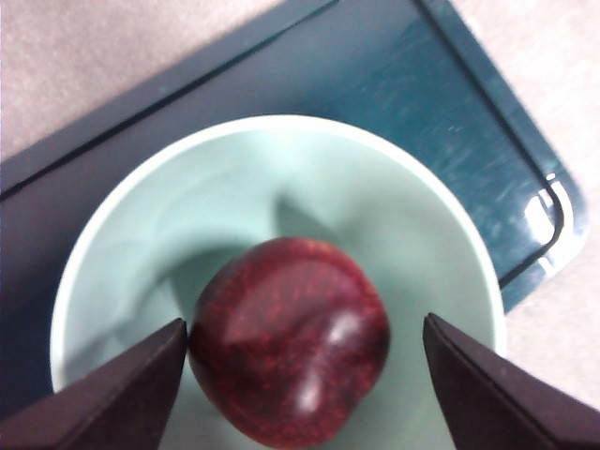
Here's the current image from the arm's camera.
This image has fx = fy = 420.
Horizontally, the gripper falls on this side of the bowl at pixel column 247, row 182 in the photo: right
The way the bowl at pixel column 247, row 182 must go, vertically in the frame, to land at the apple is down.
